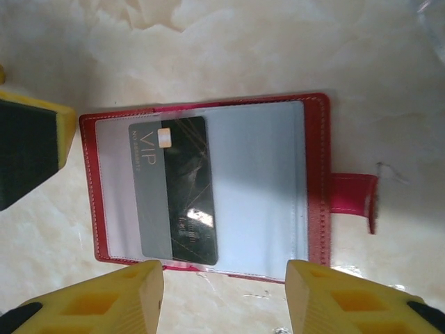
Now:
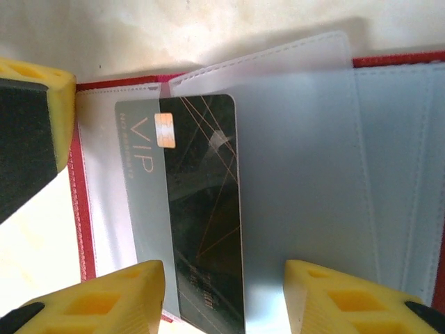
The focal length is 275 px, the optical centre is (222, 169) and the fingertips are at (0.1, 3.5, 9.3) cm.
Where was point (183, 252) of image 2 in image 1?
[175, 210]
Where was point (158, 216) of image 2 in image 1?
[156, 192]
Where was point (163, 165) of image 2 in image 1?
[163, 158]
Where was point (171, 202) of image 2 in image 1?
[167, 180]
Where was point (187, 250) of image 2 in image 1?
[178, 208]
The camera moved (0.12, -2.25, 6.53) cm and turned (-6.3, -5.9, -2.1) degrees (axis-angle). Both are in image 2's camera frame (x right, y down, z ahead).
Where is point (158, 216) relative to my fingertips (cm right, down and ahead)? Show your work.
Match in image 1: (156, 192)
Lens distortion: small
With the camera's turn undone = (156, 192) rotated by (6.3, 5.9, 2.1) degrees = (185, 160)
Disparity in y = 160 - 216 = -56 px
Pixels from centre = 160 - 169 = -9 px
Depth = (focal length * move down - pixels from centre * move ahead) / disparity = (275 * (-2.25) - (-9) * 6.53) / (-56) = (-618.75 - (-58.77)) / (-56) = -559.98 / (-56) = 10.0 cm
Right of the camera = (x - centre x) * depth / focal length = (158 - 222) * 10.0 / 275 = -2.3 cm
Down from the camera = (y - centre y) * depth / focal length = (216 - 169) * 10.0 / 275 = 1.7 cm
From the fingertips = (right, down, depth) - fingertips = (-2.3, 1.7, 10.0) - (0.1, 3.5, 9.3) = (-2.4, -1.8, 0.7) cm
Between the fingers? maybe
